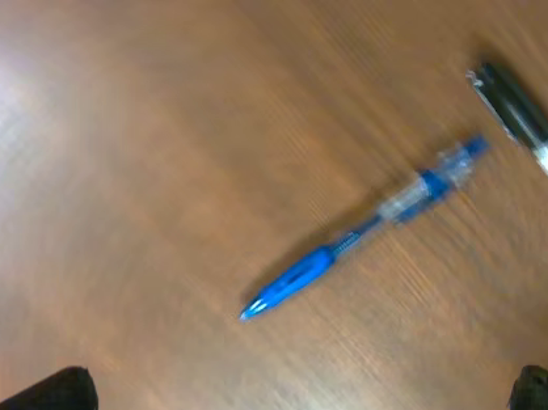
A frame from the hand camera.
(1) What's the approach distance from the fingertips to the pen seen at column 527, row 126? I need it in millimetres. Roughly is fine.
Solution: 121 millimetres
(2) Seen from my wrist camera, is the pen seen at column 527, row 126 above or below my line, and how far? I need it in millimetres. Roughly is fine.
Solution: Up: 33 millimetres
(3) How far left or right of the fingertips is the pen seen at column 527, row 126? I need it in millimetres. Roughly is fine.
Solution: Right: 98 millimetres
